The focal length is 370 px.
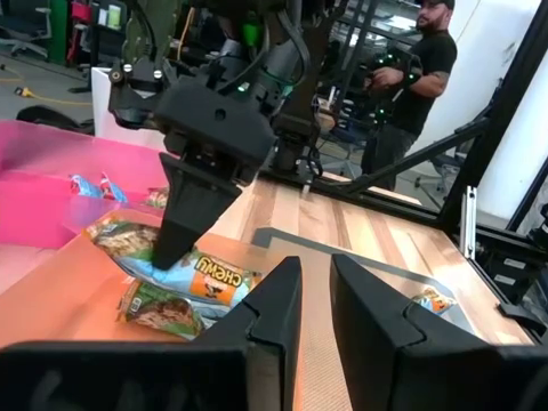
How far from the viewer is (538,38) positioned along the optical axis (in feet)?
2.024

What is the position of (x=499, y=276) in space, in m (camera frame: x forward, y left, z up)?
(0.798, -0.500, -0.158)

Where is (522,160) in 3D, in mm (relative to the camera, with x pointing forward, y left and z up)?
(3275, -2259, 410)

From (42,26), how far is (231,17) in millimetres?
6511

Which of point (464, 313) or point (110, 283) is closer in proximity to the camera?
point (110, 283)

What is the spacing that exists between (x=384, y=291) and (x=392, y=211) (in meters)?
0.740

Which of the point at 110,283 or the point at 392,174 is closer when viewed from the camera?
the point at 110,283

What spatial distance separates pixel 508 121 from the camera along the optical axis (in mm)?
685

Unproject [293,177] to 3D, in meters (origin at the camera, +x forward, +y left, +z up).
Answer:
(0.748, -0.041, 0.056)

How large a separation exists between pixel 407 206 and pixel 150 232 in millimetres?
671

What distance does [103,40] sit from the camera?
5.010 meters

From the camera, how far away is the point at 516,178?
331.1 centimetres

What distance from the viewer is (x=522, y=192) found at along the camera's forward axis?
325.7 cm

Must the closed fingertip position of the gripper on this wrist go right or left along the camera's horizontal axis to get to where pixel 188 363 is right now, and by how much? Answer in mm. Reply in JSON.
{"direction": "left", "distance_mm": 21}

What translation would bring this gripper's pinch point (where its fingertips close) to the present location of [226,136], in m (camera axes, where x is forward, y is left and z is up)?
(0.093, 0.039, 0.058)

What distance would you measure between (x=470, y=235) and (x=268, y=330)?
2.494 ft

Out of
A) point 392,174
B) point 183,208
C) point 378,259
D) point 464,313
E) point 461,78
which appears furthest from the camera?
point 461,78

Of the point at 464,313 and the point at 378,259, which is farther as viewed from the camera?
the point at 378,259

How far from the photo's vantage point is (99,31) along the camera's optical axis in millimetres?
4980

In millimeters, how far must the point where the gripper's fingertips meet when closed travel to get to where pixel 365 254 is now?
484

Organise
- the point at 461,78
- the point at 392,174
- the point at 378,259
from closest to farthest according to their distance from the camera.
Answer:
1. the point at 378,259
2. the point at 392,174
3. the point at 461,78

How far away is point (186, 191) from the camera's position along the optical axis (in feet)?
0.811

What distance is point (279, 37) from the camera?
248 millimetres

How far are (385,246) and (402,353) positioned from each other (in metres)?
0.590

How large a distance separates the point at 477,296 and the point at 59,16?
6271 millimetres

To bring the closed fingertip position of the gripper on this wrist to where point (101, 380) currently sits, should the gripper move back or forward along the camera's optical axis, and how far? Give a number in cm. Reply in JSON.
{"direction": "back", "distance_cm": 7.4}

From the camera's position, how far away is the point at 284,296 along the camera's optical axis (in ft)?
0.252
